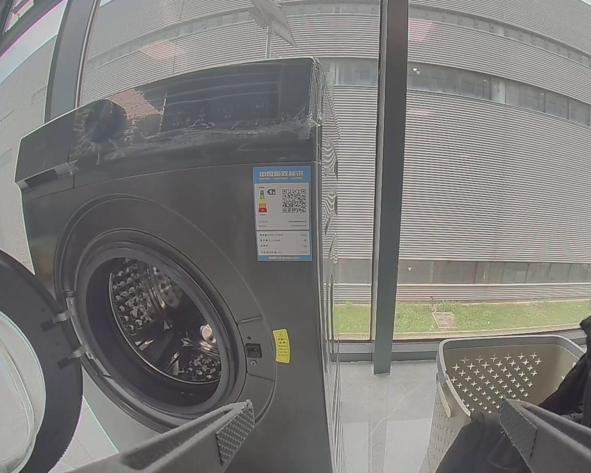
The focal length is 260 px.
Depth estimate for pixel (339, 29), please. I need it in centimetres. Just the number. 84
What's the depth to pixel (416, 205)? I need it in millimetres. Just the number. 892
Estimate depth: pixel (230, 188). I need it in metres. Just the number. 0.32
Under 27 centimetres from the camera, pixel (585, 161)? no
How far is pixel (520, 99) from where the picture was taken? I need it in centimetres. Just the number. 71
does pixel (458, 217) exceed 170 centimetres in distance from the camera no
